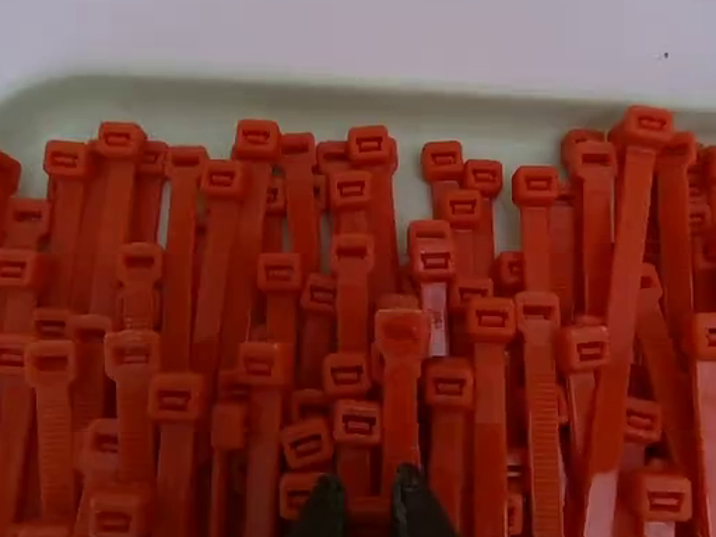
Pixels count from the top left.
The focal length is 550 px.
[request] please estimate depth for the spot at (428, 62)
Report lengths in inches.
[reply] About 5.6 in.
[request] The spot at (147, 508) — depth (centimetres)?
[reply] About 9.0 cm.
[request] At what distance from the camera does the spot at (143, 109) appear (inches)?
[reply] About 5.2 in.
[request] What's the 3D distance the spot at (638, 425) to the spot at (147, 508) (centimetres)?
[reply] About 9.1 cm.
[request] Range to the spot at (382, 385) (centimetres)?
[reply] About 10.2 cm.
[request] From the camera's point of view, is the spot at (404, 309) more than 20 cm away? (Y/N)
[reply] N.
